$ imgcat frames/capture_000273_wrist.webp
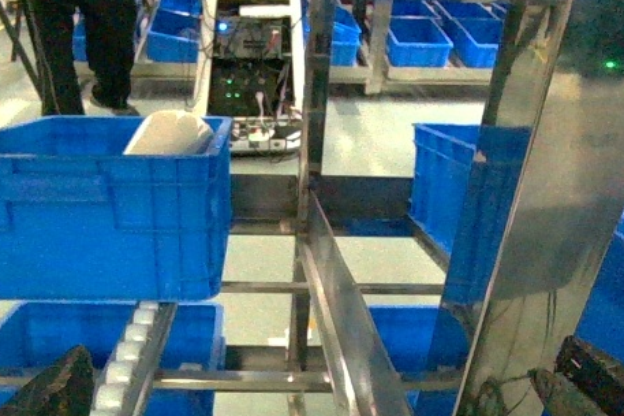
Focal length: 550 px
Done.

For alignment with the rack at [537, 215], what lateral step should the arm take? Probably 7.5 centimetres right.
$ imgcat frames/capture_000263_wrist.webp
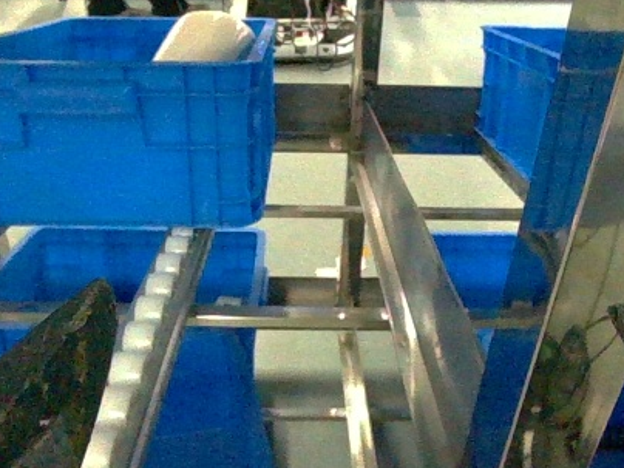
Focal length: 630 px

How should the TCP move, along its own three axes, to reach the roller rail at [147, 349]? Move the gripper 13.5 centimetres left, 27.7 centimetres down and 24.3 centimetres forward.
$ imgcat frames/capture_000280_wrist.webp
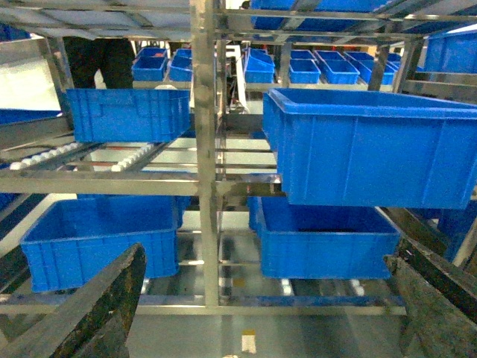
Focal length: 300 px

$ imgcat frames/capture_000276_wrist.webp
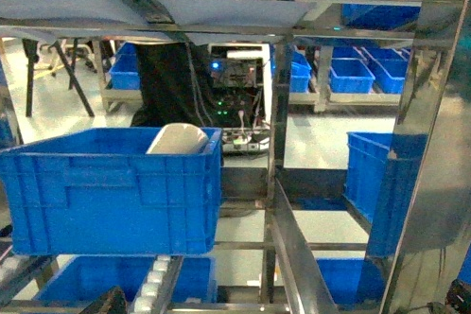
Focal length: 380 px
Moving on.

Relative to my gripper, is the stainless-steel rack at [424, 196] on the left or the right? Confirmed: right.
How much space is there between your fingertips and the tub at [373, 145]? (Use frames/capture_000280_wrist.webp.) 43.9 centimetres.
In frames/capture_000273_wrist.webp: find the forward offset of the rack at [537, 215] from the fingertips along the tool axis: Something like 8.1 centimetres.
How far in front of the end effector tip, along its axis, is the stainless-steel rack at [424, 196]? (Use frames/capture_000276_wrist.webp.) 8.1 centimetres more.
